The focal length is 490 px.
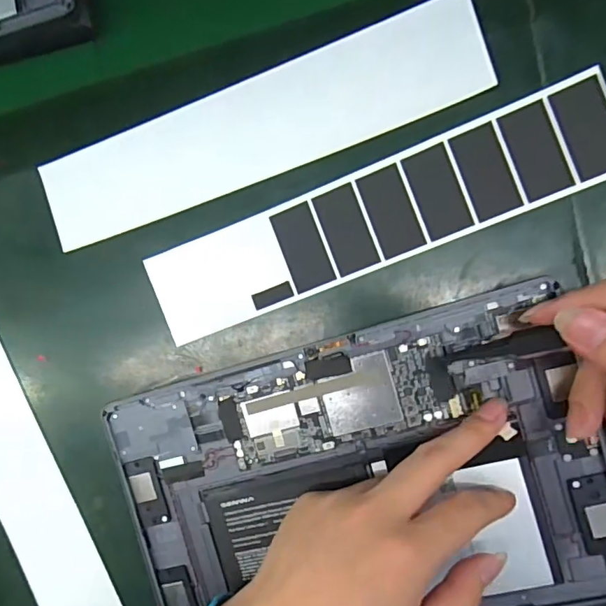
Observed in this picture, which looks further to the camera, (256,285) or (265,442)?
(256,285)

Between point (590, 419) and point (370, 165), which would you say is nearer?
point (590, 419)

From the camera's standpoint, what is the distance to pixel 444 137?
293 mm

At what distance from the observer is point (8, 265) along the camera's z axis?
12.35 inches

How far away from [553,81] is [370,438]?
0.214 m

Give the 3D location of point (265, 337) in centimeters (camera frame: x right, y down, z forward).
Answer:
(-2.4, 2.2, 29.7)

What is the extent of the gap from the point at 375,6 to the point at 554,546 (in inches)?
12.23

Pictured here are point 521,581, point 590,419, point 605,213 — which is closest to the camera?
point 590,419

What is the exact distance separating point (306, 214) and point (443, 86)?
100 millimetres

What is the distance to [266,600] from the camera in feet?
0.684

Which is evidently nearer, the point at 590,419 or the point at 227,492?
the point at 590,419

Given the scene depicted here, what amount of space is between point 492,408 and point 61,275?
0.267m

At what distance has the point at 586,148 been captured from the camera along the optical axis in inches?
11.28

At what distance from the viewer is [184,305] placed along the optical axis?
0.300 metres

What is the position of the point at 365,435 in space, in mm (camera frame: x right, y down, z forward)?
(34, 73, 267)

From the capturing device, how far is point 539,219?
0.289 metres

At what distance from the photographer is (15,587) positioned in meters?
0.304

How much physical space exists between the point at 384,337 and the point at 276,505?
112 mm

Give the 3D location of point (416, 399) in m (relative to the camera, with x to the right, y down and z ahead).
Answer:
(0.060, 0.052, 0.265)

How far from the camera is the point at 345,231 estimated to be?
0.298 m

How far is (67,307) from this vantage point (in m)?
0.310

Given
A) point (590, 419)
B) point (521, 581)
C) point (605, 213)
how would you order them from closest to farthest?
1. point (590, 419)
2. point (521, 581)
3. point (605, 213)

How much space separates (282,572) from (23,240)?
259 mm
